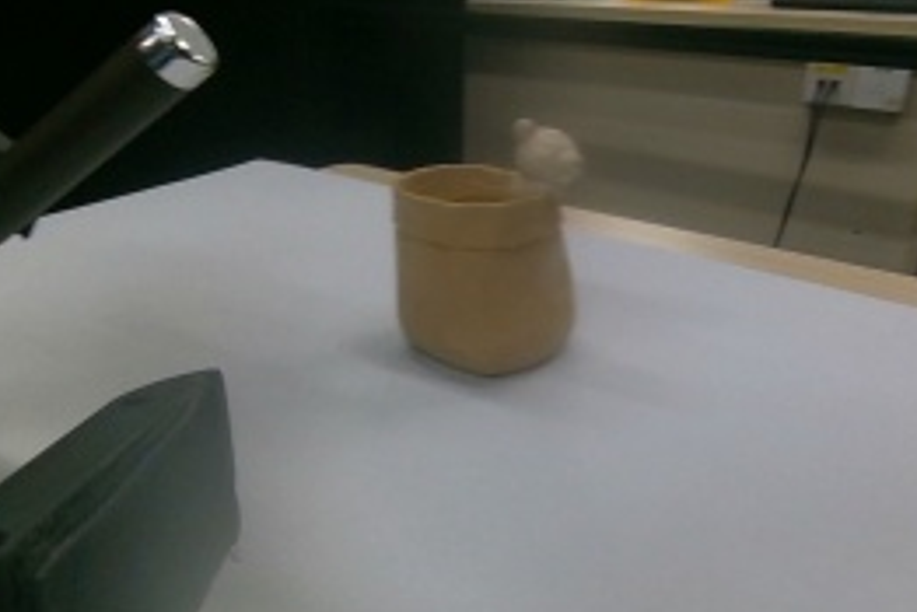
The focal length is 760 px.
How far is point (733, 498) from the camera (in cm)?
26.5
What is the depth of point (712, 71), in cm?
147.4
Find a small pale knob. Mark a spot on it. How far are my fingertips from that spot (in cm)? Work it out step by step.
Where the fingertips would meet: pixel (584, 389), depth ≈ 11.2 cm
Small pale knob: pixel (547, 145), depth ≈ 31.9 cm
Forward = object depth - fingertip depth = 31.9 - 11.2 = 20.7 cm
Right of the fingertips ≈ 0.1 cm
Down from the fingertips ≈ -9.0 cm
Distance = sqrt(forward^2 + right^2 + down^2) = sqrt(20.7^2 + 0.1^2 + (-9.0)^2) = 22.6 cm
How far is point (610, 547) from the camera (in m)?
0.243
